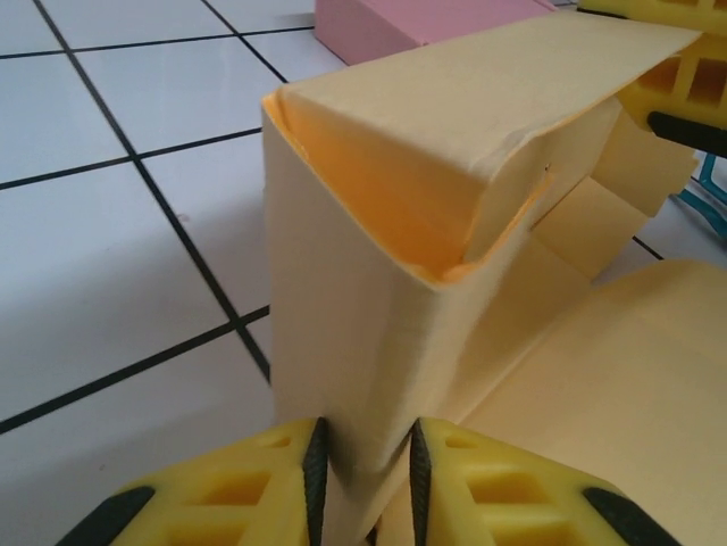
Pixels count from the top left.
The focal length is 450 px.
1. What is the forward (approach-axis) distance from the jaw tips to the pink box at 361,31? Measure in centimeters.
Close to 23.8 cm.
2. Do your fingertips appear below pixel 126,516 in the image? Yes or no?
No.
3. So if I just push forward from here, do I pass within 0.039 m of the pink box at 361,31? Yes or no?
no
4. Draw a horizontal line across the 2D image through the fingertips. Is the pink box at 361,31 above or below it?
The pink box at 361,31 appears above the fingertips in the 2D image.
